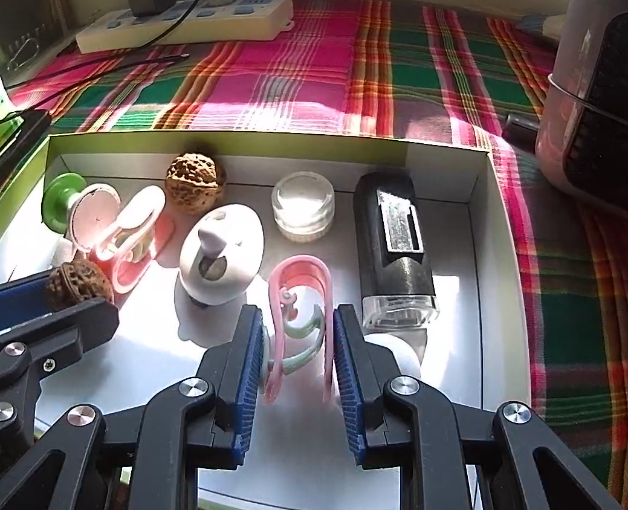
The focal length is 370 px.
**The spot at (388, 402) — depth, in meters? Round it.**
Estimated at 0.08m.

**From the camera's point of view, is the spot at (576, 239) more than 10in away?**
no

